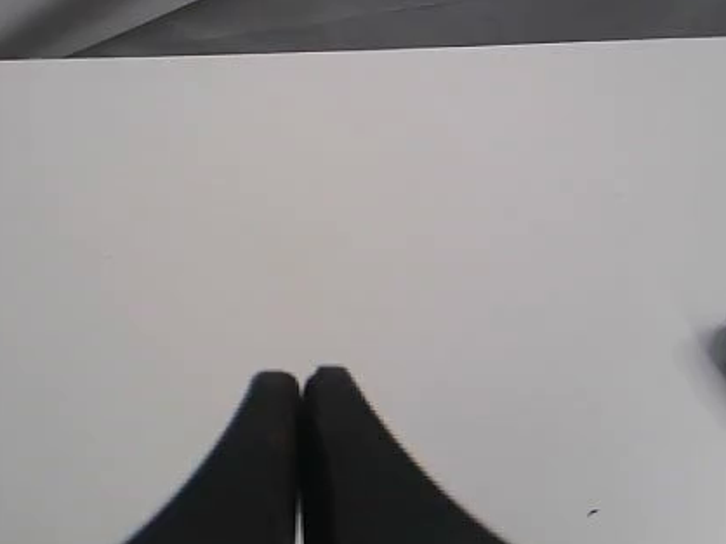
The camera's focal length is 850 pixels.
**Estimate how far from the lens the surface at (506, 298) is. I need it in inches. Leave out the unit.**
15.9

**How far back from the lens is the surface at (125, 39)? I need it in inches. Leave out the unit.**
43.2

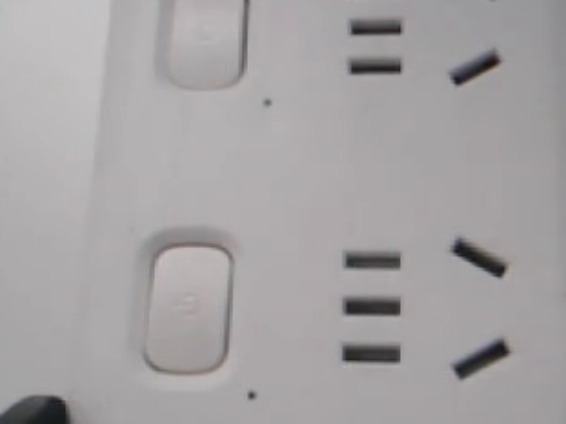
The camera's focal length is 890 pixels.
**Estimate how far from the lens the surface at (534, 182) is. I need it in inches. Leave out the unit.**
4.6

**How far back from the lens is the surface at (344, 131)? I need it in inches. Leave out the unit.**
4.8

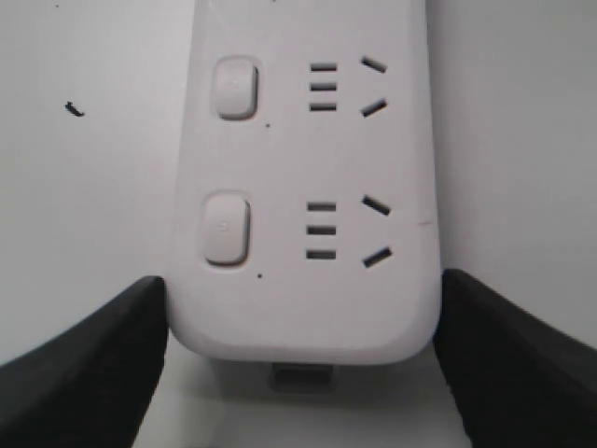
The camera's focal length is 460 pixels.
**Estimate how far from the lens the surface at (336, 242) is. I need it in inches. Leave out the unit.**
4.5

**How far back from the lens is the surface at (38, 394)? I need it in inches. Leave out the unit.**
2.6

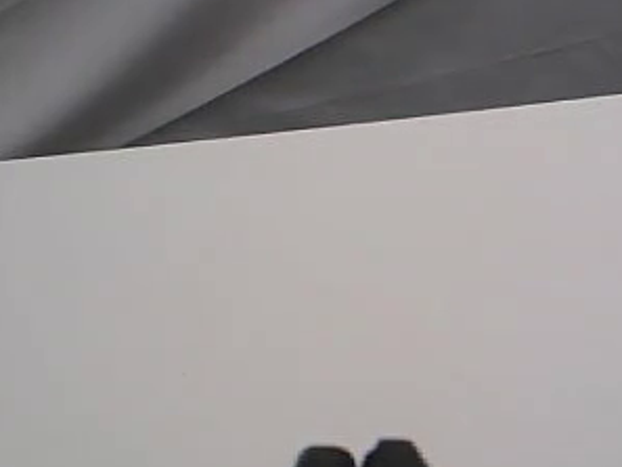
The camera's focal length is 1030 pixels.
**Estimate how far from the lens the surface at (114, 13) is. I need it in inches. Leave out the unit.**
42.9

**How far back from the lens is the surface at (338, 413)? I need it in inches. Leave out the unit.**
16.1

